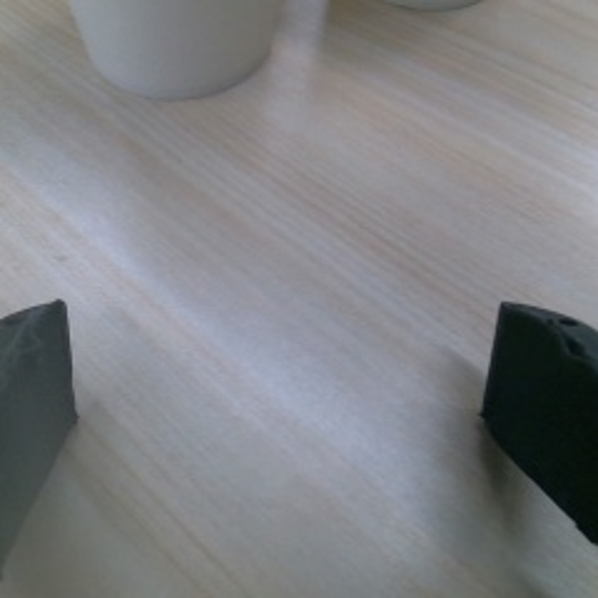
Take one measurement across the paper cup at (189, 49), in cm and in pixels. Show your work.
Real size ≈ 4.9 cm
Endpoints: (88, 49), (270, 49)
Size in the image = 270 - 88 = 182 px
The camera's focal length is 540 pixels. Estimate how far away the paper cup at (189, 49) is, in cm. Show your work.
Distance = focal length · real size / size in the image = 540 · 4.9 / 182 = 14.5 cm
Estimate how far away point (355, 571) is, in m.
0.09
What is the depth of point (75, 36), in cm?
16.2
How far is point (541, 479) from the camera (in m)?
0.08
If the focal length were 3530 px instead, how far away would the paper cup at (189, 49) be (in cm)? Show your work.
Distance = focal length · real size / size in the image = 3530 · 4.9 / 182 = 95.0 cm
